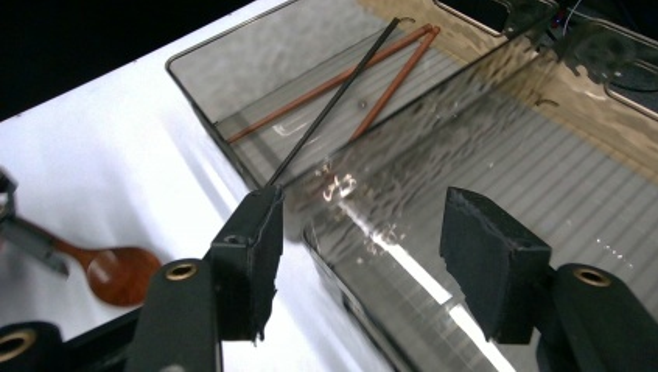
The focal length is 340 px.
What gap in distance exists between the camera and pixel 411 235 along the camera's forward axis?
242 mm

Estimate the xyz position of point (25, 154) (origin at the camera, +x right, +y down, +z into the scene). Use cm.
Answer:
(-28.9, -3.0, 31.9)

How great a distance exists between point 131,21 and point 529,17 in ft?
1.539

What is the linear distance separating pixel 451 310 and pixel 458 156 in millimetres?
114

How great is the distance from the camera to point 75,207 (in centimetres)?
28.3

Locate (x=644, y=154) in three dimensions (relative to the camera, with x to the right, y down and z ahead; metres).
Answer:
(0.237, -0.023, 0.252)

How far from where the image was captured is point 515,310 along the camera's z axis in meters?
0.072

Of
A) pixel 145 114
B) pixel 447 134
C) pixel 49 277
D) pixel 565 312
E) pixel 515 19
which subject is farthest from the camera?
pixel 145 114

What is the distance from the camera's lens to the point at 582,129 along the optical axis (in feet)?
0.910

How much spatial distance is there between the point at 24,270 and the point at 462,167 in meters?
0.349

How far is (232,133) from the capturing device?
1.022ft

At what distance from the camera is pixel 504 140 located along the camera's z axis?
0.279 m

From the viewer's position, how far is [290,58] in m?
0.322

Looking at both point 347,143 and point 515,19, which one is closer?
point 347,143

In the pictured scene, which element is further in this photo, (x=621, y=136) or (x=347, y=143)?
(x=621, y=136)

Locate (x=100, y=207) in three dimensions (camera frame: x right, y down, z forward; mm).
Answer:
(-191, 18, 280)

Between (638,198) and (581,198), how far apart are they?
0.039 meters

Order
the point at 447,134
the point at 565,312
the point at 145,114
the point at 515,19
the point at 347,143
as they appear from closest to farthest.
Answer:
the point at 565,312
the point at 347,143
the point at 447,134
the point at 515,19
the point at 145,114

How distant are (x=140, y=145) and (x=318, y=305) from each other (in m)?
0.224

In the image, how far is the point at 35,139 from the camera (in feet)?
1.080

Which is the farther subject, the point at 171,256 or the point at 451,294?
the point at 171,256

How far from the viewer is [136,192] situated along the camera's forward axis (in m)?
0.286

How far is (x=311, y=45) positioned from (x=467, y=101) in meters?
0.158
